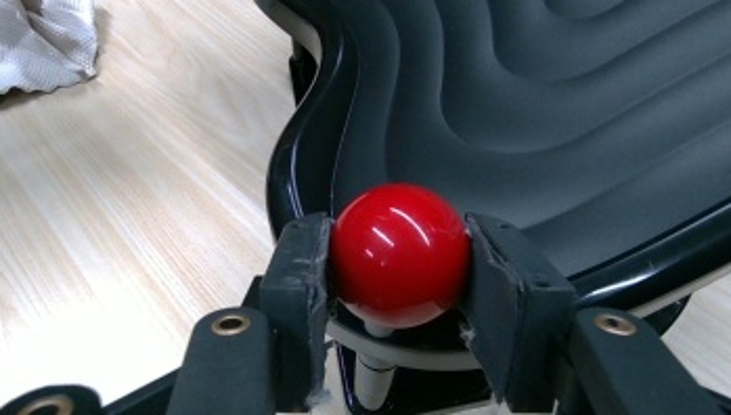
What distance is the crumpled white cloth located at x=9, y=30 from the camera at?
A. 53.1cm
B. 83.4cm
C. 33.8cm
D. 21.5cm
C.
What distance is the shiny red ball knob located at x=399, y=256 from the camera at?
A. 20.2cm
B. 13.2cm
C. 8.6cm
C.
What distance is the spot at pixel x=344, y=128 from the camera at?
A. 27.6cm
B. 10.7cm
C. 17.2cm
C.
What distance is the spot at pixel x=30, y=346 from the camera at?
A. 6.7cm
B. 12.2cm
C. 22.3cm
C.
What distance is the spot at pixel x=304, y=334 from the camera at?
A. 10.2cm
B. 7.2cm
B.
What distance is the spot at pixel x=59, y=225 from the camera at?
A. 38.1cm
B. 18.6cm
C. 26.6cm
C.
